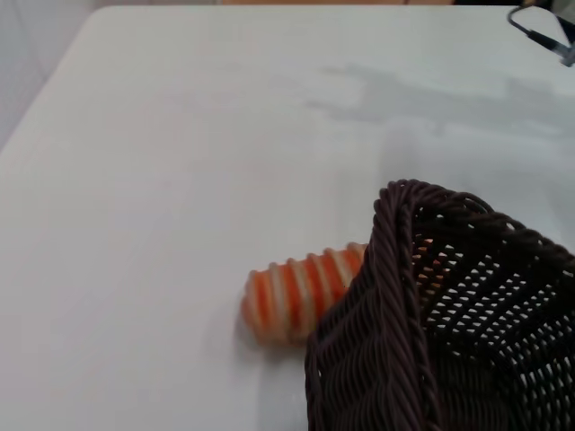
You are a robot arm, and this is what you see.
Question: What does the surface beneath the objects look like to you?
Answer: It is a smooth, plain white surface, like a tabletop.

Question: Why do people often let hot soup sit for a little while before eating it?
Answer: They let it cool so that it doesn't burn their mouth.

Question: Report the depth value at the point at <293, 293>. (Unit: cm) Round it. Tell me briefly.
Answer: Looks like 39 cm.

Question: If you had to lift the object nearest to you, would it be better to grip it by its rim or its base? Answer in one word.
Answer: Rim

Question: Which is at a greater distance from the camera, pixel <13, 404> or pixel <338, 237>? Answer in a sentence.
Answer: The more distant is pixel <338, 237>.

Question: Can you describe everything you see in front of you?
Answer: I see a dark brown woven basket at the lower right, with a ridged orange and cream item partly hidden behind its left side. They are on a pale surface that is mostly empty, with a soft shadow across it. Part of a dark, thin object shows in the top right corner.

